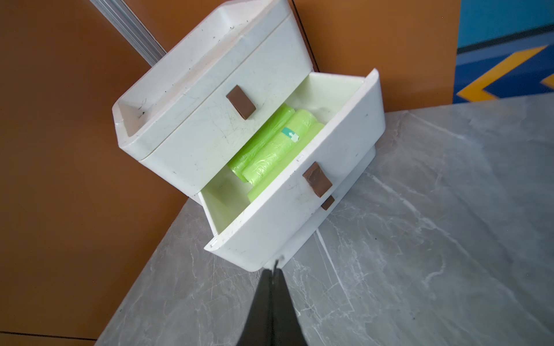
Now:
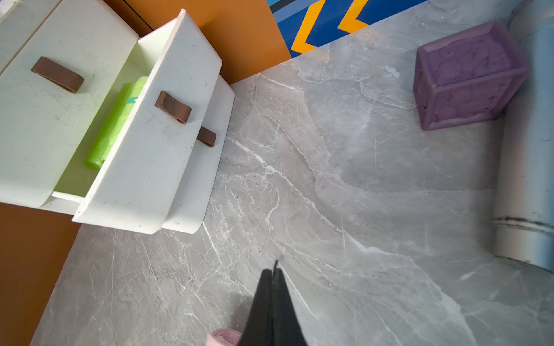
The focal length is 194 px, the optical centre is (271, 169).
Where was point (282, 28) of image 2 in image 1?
[460, 71]
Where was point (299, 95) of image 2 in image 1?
[474, 148]
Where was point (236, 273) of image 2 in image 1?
[376, 330]
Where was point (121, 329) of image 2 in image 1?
[221, 322]
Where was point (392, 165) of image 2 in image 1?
out of view
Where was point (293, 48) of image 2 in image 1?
[460, 94]
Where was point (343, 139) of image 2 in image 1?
out of view
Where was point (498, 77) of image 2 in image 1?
out of view
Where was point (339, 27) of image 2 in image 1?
[543, 82]
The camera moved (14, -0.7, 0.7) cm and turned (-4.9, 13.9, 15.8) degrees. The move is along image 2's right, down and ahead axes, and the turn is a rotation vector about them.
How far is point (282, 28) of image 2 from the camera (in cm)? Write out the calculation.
In image 1: (460, 71)
Lens distortion: small, but non-square pixels can throw off triangulation
Estimated depth ~ 32.4 cm
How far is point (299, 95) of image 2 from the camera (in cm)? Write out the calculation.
In image 1: (474, 148)
Lens distortion: small, but non-square pixels can throw off triangulation
Estimated depth ~ 30.5 cm
